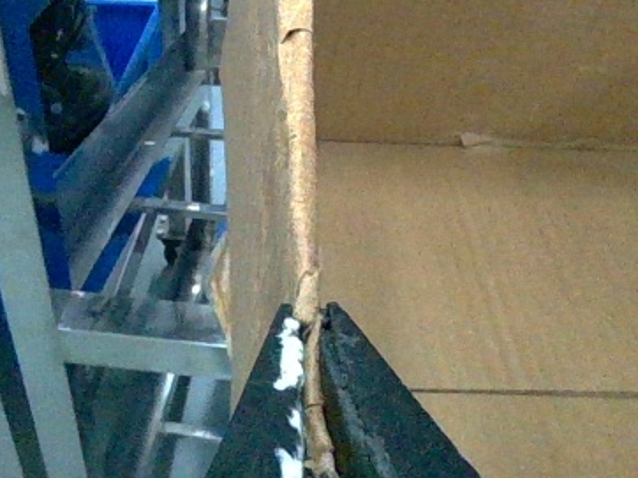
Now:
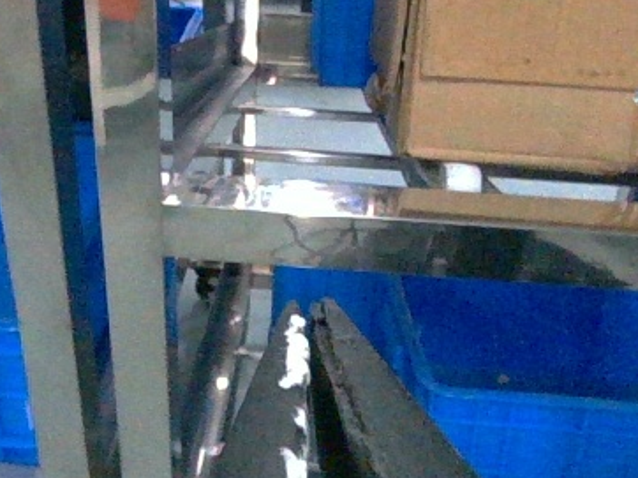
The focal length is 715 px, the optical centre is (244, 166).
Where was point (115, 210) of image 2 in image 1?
[22, 331]
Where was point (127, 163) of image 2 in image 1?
[27, 302]
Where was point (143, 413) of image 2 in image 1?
[64, 457]
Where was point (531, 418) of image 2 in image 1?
hidden
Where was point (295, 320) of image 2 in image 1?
on the gripper
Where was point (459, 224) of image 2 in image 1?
hidden
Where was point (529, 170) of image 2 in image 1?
hidden
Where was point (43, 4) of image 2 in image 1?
out of view
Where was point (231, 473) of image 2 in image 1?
on the gripper
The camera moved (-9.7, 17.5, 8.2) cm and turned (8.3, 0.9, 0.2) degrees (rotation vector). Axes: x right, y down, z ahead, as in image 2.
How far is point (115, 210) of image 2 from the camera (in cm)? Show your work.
In image 1: (22, 331)
Lens distortion: small
With the camera's turn undone = (22, 331) rotated by (-8.3, -0.9, -0.2) degrees = (0, 447)
Disparity in y = 447 − 210 = 237 px
Pixels from centre = 447 − 166 = 281 px
Depth = (focal length × move down − pixels from centre × move ahead) ÷ disparity = (715 × 17.5 − 281 × 8.2) ÷ 237 = (12512.5 − 2304.2) ÷ 237 = 10208.3 ÷ 237 = 43.1 cm
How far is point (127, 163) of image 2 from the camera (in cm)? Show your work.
In image 1: (27, 302)
Lens distortion: small
With the camera's turn undone = (27, 302) rotated by (-8.3, -0.9, -0.2) degrees = (6, 415)
Disparity in y = 415 − 163 = 252 px
Pixels from centre = 415 − 166 = 249 px
Depth = (focal length × move down − pixels from centre × move ahead) ÷ disparity = (715 × 17.5 − 249 × 8.2) ÷ 252 = (12512.5 − 2041.8) ÷ 252 = 10470.7 ÷ 252 = 41.6 cm
